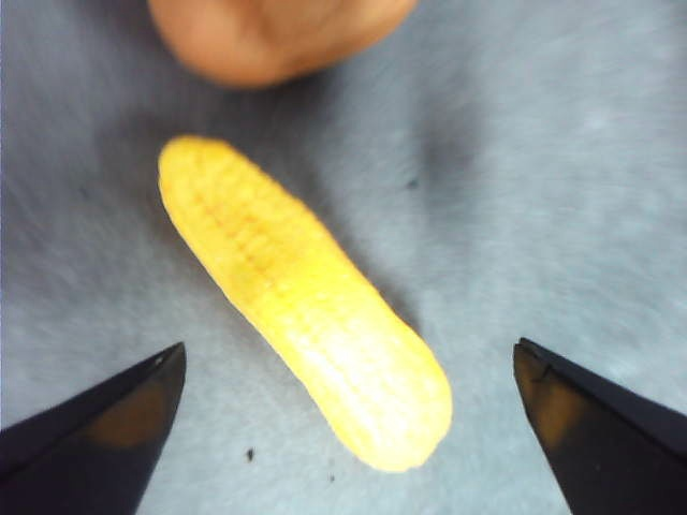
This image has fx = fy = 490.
The z-distance from the camera to the point at (x=407, y=318) is 207 millimeters.
The estimated depth of the point at (x=276, y=453) from the camera is 192 millimeters.
From the lens, the point at (x=423, y=151) is about 207 millimeters away.
The additional distance from the camera to the point at (x=406, y=164), beyond the point at (x=33, y=411), is 39 millimeters.
The point at (x=568, y=53) is at a depth of 227 millimeters.
The point at (x=8, y=160) appears at a camera distance of 161 millimeters.
